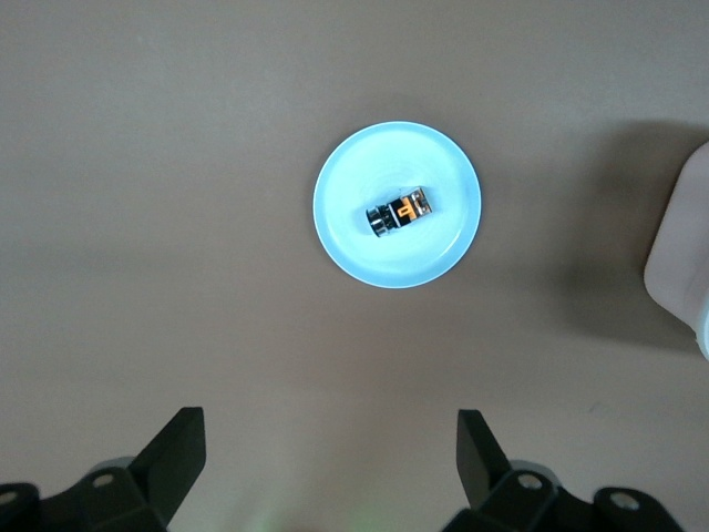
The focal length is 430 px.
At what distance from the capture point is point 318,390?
57.5cm

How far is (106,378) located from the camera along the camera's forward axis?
1.917 feet

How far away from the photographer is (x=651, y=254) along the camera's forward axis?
479 mm

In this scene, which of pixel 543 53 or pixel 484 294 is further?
pixel 484 294

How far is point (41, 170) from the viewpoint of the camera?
0.503 meters

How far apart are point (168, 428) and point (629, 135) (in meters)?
0.520

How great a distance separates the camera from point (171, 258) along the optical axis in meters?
0.528

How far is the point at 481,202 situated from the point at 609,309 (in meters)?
0.211

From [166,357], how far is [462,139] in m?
0.463

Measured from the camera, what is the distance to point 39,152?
49.7 centimetres

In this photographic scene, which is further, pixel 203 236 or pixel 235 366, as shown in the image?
pixel 235 366

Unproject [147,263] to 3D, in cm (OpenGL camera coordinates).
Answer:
(-26.1, 0.9, -53.2)

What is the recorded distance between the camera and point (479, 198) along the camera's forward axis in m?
0.469

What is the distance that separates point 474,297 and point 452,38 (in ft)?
0.949

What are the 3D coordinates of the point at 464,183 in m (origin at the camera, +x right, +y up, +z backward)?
(0.118, 0.097, -0.475)

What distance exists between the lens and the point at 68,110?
481 millimetres

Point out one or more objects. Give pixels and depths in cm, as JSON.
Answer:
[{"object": "switch", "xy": [399, 213], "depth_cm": 46.0}, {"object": "plate", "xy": [360, 249], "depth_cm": 50.9}]

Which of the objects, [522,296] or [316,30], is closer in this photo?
[316,30]
